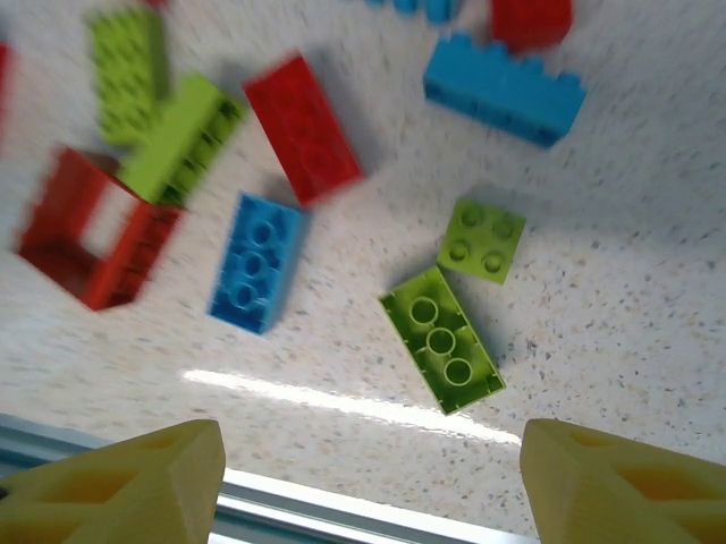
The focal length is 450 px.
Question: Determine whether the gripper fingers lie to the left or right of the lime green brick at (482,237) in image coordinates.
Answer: Left.

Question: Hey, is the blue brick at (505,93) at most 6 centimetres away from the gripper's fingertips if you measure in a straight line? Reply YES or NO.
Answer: NO.

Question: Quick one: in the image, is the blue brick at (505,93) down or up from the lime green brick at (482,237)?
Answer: Up.

